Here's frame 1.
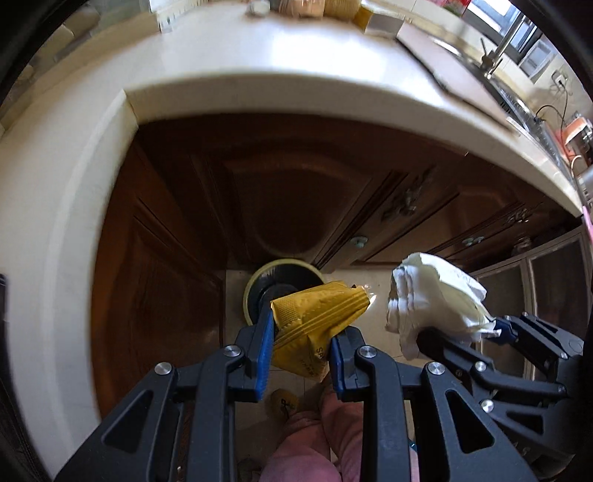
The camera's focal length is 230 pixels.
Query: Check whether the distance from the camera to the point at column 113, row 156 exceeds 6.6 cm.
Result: yes
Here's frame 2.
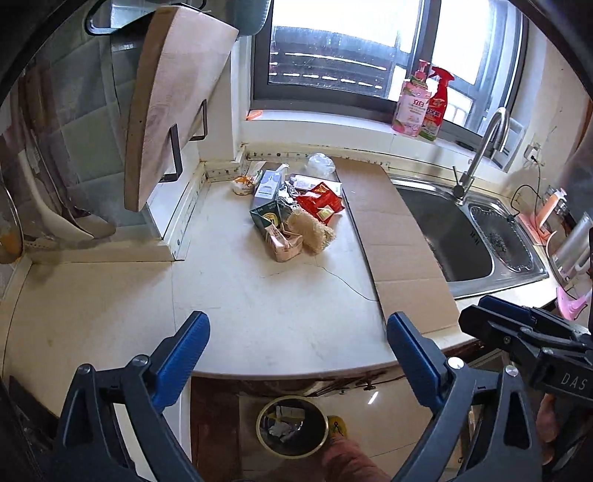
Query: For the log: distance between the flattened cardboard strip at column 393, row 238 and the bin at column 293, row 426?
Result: 84.1 cm
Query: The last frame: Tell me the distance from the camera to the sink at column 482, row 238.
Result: 51.1 cm
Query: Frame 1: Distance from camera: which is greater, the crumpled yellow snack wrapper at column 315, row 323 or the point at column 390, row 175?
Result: the point at column 390, row 175
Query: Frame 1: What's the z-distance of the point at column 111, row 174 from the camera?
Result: 11.7 cm
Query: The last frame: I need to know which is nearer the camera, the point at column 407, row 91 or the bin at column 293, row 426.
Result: the point at column 407, row 91
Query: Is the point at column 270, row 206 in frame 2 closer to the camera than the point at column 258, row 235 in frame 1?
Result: yes
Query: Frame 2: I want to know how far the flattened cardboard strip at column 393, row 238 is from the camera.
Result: 42.7 cm
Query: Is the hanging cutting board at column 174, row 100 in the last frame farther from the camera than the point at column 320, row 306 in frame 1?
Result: yes
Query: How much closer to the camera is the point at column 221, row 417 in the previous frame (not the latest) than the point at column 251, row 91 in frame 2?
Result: 50.4 cm
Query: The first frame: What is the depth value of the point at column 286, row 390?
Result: 71.4 cm
